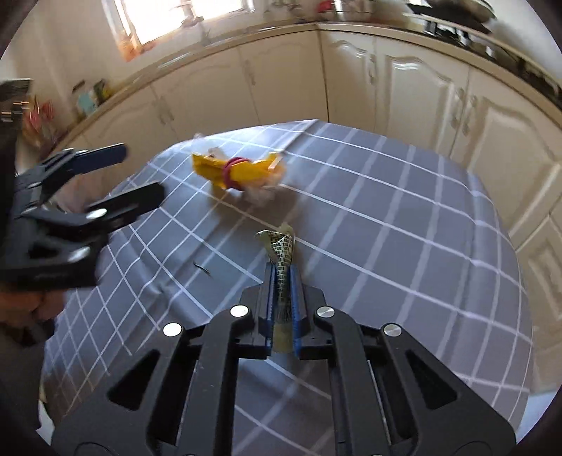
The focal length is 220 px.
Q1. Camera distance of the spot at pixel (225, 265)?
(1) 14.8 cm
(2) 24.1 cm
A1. 1

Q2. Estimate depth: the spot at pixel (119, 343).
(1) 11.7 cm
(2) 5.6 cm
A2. 1

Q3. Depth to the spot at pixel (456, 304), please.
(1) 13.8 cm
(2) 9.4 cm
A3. 2

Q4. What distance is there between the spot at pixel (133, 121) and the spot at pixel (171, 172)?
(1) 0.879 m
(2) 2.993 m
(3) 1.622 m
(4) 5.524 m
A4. 1

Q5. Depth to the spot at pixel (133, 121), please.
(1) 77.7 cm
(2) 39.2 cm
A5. 1

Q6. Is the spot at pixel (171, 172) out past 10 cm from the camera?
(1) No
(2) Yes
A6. 2

